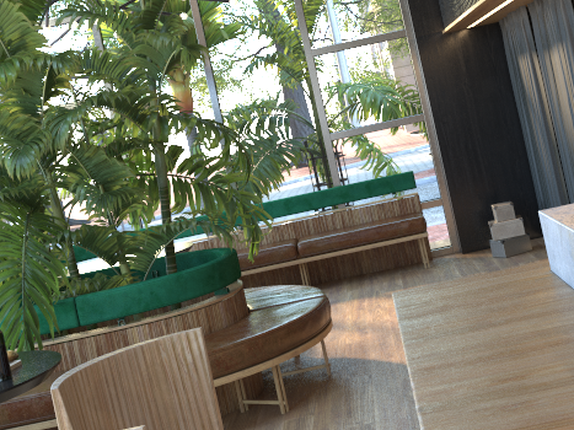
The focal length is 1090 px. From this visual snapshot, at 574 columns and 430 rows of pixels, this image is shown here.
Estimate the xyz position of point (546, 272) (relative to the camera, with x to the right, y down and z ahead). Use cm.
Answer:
(64, 14, 272)

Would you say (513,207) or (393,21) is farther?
(393,21)

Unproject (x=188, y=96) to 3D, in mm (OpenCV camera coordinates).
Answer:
(-936, -1130, 10350)

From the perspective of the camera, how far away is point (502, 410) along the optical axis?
171cm

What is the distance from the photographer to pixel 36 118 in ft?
21.9

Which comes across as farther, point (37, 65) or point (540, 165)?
point (540, 165)

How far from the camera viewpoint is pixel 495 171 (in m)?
10.0

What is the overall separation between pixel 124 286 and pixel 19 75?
4.78ft

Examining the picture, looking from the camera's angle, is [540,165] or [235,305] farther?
[540,165]

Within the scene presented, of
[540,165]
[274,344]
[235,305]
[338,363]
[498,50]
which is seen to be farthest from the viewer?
[498,50]

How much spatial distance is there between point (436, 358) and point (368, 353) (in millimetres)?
4965

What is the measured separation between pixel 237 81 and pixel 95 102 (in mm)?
4270

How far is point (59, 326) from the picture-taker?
614cm

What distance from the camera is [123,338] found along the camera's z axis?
6.15 meters

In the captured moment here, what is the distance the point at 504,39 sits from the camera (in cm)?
961

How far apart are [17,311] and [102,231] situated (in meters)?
0.89

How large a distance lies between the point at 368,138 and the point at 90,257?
9.20ft

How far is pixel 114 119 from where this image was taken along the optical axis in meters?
6.71

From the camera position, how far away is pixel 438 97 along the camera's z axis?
999cm

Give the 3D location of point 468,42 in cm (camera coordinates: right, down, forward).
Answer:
(168, -159, 992)

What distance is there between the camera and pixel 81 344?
20.2 feet

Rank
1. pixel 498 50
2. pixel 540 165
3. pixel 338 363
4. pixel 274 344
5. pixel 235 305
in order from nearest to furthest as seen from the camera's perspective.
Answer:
pixel 274 344 → pixel 235 305 → pixel 338 363 → pixel 540 165 → pixel 498 50

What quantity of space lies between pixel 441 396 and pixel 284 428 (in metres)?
4.02
